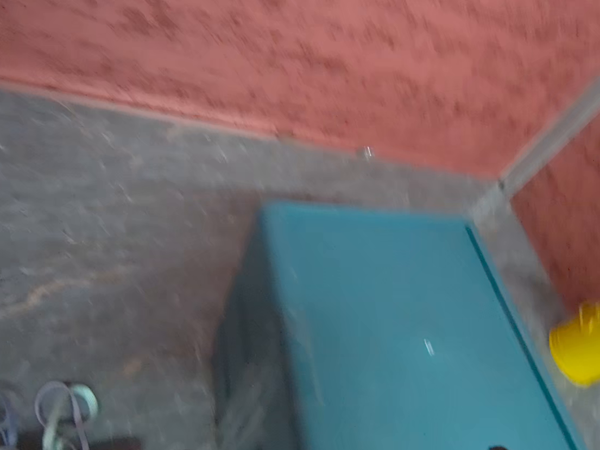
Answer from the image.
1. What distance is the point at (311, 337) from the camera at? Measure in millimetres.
191 millimetres
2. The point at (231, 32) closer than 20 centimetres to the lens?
No
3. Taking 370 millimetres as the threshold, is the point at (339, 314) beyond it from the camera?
No
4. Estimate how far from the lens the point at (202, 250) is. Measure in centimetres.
46.9 centimetres
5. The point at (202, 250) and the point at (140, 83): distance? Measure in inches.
10.6 inches
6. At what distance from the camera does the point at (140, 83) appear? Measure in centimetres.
58.0 centimetres
